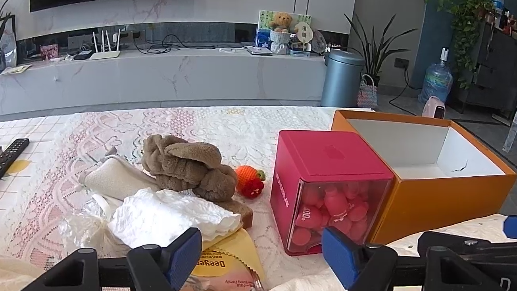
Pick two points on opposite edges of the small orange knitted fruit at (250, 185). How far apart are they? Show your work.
Real size ≈ 4.9 cm
Edge pixels: (249, 166), (252, 198)
Size in the image = sqrt((252 - 249)^2 + (198 - 166)^2) = 32 px
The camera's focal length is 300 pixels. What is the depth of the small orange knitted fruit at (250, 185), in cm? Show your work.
Distance from the camera = focal length * real size / size in the image = 300 * 4.9 / 32 = 45.9 cm
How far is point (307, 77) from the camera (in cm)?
193.3
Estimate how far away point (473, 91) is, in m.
2.314
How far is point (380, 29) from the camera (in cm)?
211.6
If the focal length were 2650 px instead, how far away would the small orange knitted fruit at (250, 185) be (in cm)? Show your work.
Distance from the camera = focal length * real size / size in the image = 2650 * 4.9 / 32 = 405.8 cm
